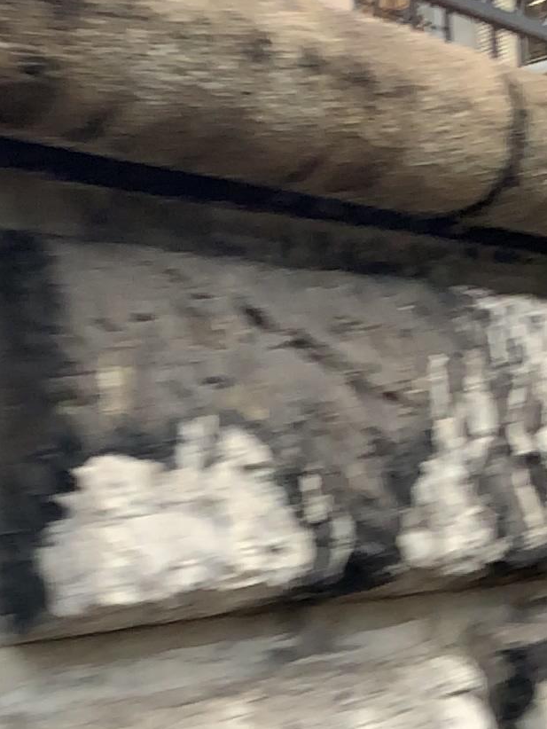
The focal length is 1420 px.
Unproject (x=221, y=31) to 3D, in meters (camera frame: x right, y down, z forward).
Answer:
(-0.04, -0.29, 1.20)

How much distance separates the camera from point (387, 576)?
1.55m

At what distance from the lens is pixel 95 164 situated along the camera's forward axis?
1357 millimetres

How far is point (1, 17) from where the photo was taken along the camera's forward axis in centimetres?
103

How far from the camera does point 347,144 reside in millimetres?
1395

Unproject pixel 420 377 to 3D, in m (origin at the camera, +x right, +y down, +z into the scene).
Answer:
(0.16, 0.01, 1.61)

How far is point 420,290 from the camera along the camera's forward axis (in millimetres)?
1670

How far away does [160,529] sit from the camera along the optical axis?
1.26 m

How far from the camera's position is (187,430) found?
1.31 m

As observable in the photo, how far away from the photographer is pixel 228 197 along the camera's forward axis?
1.51 metres

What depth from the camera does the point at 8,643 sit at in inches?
48.3
